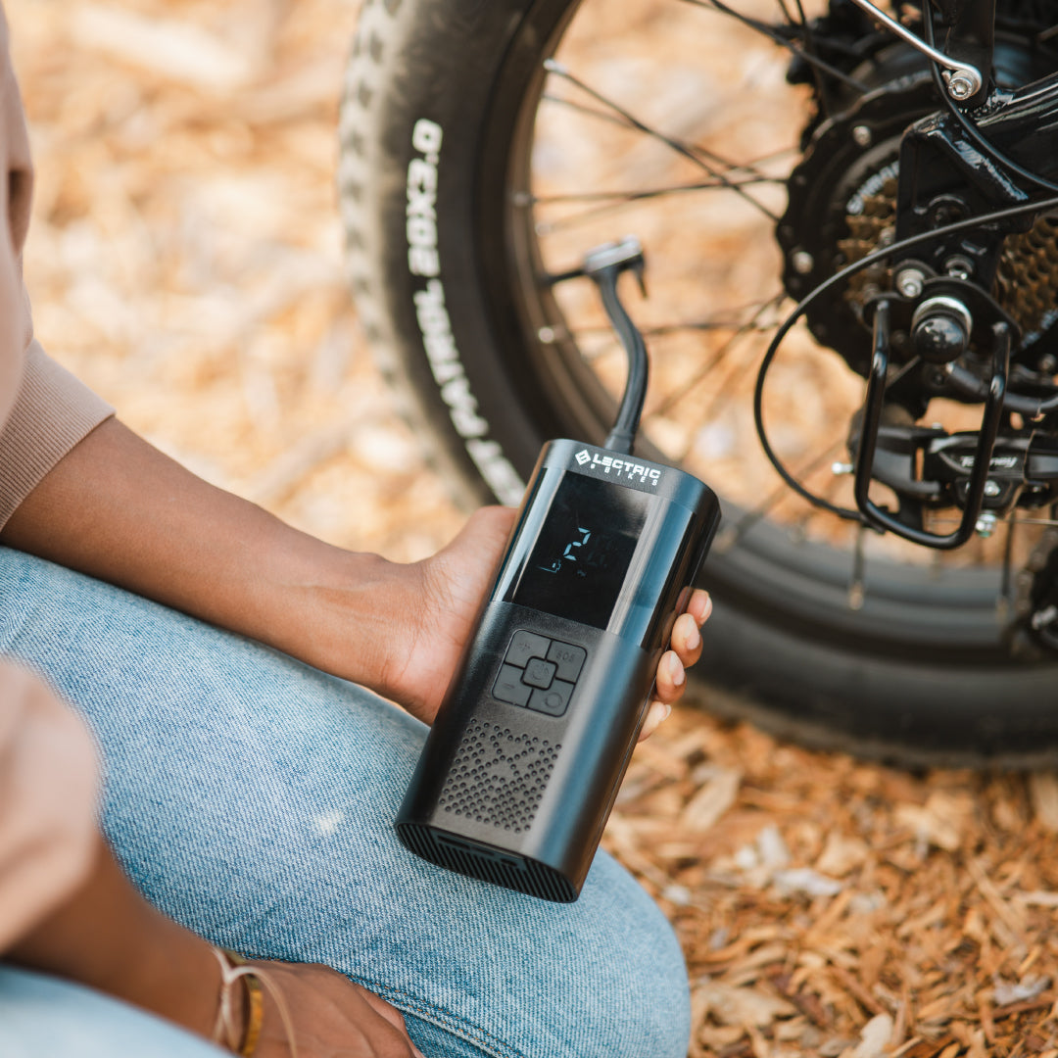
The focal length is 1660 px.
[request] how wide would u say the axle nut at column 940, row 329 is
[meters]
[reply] About 0.024 meters.
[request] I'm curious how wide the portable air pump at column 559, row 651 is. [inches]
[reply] I'd estimate 2.7 inches.
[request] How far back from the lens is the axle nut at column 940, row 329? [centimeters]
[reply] About 67.1 centimeters.
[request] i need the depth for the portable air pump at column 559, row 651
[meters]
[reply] Somewhere near 0.643 meters.
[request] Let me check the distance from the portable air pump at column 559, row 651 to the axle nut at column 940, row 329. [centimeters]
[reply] Looks like 20.3 centimeters.
